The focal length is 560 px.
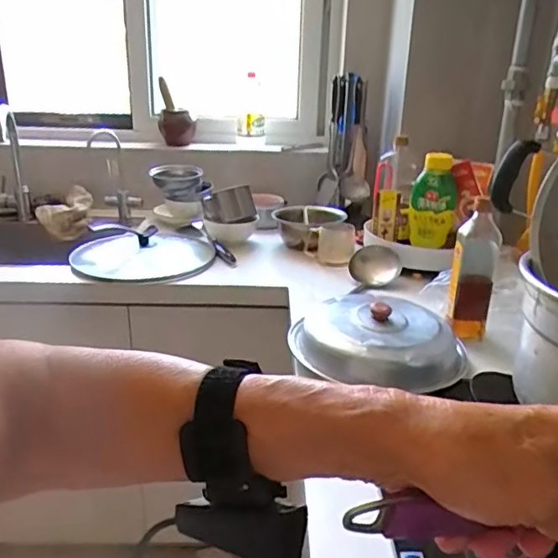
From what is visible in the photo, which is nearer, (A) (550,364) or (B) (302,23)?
(A) (550,364)

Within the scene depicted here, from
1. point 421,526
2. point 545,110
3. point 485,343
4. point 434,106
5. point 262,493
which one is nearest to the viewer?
point 421,526

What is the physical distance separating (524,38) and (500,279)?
52.7 cm

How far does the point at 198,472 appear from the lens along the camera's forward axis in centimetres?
29.0

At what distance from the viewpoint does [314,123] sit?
177.9 cm

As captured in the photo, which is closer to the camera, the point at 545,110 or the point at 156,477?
the point at 156,477

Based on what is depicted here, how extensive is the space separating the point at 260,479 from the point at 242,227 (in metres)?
1.188

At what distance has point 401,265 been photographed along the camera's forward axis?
120.9 cm

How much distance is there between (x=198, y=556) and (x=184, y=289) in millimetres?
789

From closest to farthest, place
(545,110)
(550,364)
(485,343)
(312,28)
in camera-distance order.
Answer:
(550,364)
(485,343)
(545,110)
(312,28)

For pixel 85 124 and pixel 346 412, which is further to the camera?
pixel 85 124

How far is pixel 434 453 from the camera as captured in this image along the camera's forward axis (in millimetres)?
243

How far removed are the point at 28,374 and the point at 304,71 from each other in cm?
161.4

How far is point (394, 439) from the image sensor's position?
249 millimetres

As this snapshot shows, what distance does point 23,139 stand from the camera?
1.800m

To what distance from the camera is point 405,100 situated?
4.891 ft

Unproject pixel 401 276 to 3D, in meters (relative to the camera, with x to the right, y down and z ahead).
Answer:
(0.267, -0.006, 1.211)

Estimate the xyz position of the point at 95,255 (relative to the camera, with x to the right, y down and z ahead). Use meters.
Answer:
(-0.428, -0.056, 1.294)

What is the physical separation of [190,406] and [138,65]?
61.41 inches

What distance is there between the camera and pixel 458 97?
1567 millimetres

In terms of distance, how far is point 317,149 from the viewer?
1840 mm

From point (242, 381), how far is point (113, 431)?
0.069 meters

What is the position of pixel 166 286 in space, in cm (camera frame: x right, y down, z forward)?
(-23.6, 1.7, 116.4)
